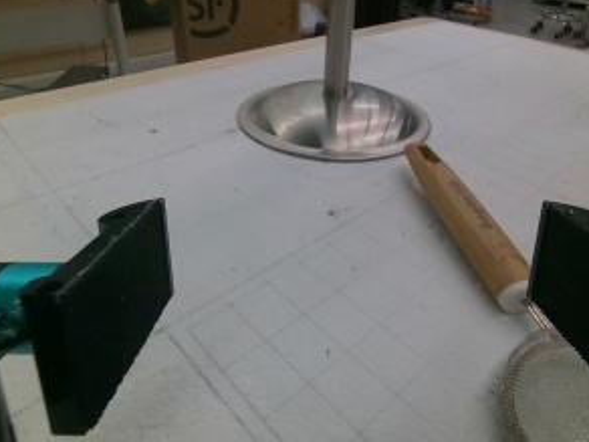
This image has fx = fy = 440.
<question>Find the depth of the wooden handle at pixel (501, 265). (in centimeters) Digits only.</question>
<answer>18.6</answer>
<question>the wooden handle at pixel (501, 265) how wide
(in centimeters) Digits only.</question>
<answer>2.2</answer>
